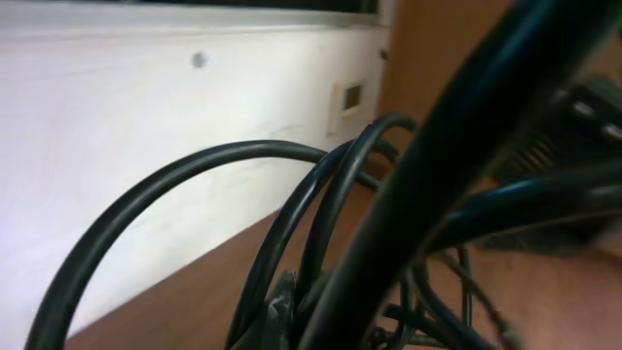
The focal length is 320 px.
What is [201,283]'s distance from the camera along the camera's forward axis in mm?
512

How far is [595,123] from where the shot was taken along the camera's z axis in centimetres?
17.9

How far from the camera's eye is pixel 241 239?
61.0 centimetres

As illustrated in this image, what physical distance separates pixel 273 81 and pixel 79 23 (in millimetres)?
285

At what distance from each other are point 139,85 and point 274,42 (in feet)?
0.753

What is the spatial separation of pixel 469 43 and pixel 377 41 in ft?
0.692

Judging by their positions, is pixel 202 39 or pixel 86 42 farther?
pixel 202 39

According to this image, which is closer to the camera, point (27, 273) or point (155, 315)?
point (27, 273)

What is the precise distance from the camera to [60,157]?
0.331 m

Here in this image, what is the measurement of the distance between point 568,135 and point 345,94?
1.874ft

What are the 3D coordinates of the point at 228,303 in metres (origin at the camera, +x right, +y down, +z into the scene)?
(-0.127, 0.198, 0.482)

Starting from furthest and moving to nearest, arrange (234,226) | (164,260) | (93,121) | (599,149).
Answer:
(234,226) → (164,260) → (93,121) → (599,149)

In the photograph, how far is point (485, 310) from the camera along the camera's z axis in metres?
0.493

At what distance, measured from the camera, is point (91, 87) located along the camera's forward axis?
0.330m

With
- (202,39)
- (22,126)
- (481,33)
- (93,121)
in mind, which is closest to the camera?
(22,126)

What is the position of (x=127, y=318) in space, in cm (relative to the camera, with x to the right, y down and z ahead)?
(-26.3, 20.5, 44.6)

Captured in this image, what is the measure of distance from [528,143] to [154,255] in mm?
490

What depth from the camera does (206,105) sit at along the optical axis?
453 millimetres

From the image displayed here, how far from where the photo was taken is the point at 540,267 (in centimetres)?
61.7

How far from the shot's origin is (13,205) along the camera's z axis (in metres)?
0.314

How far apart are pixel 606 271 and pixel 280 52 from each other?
76.1cm

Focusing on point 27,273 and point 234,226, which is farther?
point 234,226

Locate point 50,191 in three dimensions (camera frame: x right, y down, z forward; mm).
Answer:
(-279, 17, 334)
